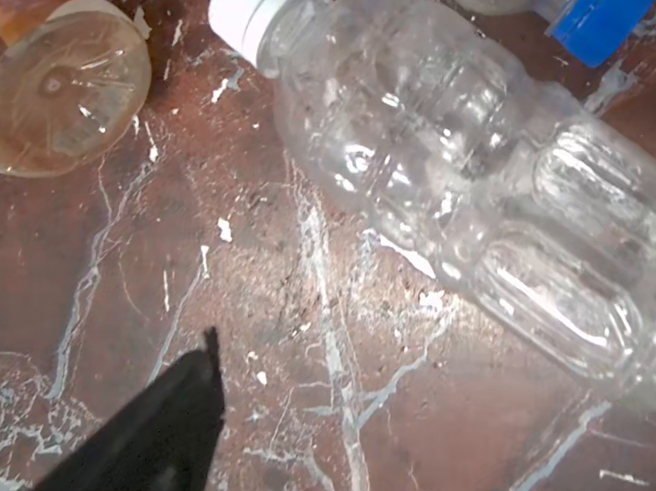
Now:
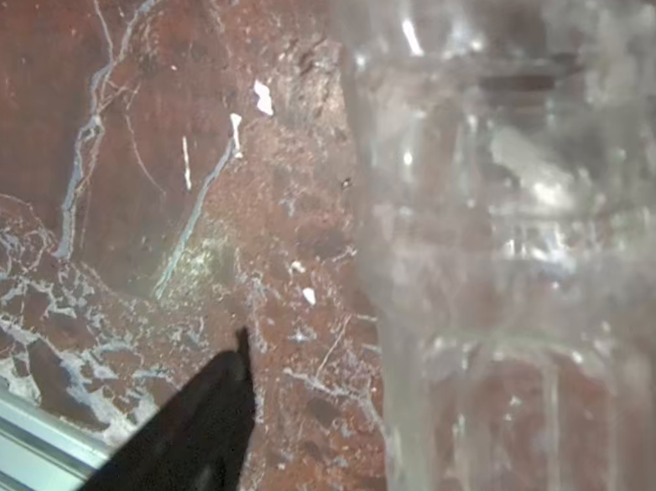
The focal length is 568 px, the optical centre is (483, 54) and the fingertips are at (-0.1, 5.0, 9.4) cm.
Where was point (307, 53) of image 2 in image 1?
[255, 193]
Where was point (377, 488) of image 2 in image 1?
out of view
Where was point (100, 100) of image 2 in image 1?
[98, 254]
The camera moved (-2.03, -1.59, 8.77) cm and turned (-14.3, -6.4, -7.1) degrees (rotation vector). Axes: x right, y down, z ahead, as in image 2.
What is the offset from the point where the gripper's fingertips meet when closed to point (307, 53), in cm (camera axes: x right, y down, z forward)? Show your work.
In image 1: (255, 193)
Lens distortion: small, but non-square pixels can throw off triangulation
Depth by eye: about 14.3 cm
Right of the camera = (x - centre x) * depth / focal length = (307 - 483) * 14.3 / 568 = -4.4 cm
Down from the camera = (y - centre y) * depth / focal length = (53 - 54) * 14.3 / 568 = 0.0 cm
From the fingertips = (right, down, depth) - fingertips = (-4.4, 0.0, 14.3) - (-0.1, 5.0, 9.4) = (-4.3, -5.0, 4.9) cm
If I closed now, would that point be between the fingertips? no
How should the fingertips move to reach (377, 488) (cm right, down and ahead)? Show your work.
In image 1: out of view, so can't triangulate
Depth by eye: about 17.2 cm
Right of the camera: about -3.2 cm
Down from the camera: about 12.3 cm
From the fingertips = (right, down, depth) - fingertips = (-3.2, 12.3, 17.2) - (-0.1, 5.0, 9.4) = (-3.1, 7.3, 7.8) cm
If I closed now, would that point be between the fingertips? no
